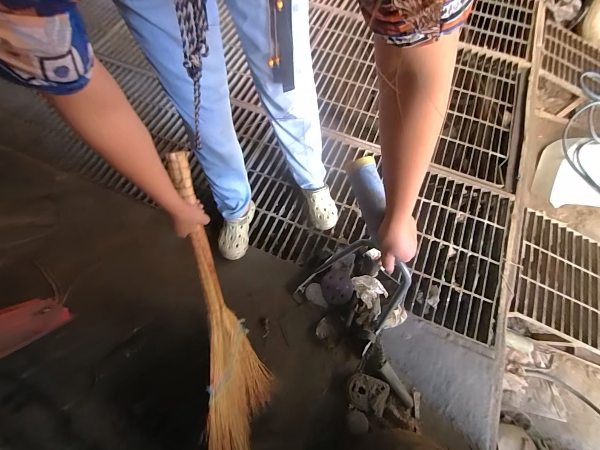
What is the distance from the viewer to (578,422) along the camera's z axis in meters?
1.050

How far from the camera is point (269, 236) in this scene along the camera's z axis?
1.068 m

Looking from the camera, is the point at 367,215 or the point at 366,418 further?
the point at 366,418

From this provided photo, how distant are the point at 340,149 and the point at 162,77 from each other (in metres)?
0.852

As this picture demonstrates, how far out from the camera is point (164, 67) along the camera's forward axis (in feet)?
1.756

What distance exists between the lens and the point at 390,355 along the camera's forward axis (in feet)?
2.915

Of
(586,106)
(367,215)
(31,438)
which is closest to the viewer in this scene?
(367,215)

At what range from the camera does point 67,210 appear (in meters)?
1.046

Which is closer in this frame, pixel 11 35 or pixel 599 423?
pixel 11 35

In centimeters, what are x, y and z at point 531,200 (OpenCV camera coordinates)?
(128.2, -13.5, 145.5)

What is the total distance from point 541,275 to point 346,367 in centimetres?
88.4

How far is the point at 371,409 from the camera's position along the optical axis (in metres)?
0.778

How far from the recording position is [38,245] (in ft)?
3.162

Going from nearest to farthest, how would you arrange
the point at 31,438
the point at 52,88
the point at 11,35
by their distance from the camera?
the point at 11,35 → the point at 52,88 → the point at 31,438

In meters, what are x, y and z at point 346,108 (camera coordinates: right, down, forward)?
(0.240, -0.606, 1.365)

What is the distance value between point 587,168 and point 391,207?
1896mm

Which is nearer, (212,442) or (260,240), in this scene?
(212,442)

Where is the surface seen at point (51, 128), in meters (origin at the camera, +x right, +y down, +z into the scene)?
(-1.183, -0.458, 1.251)

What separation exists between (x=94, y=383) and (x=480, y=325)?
1.278 meters

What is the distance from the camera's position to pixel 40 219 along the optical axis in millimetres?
1070

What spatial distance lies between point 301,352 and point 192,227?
57.7cm

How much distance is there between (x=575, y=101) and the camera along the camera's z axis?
1.568 metres

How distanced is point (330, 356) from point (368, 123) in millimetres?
1094
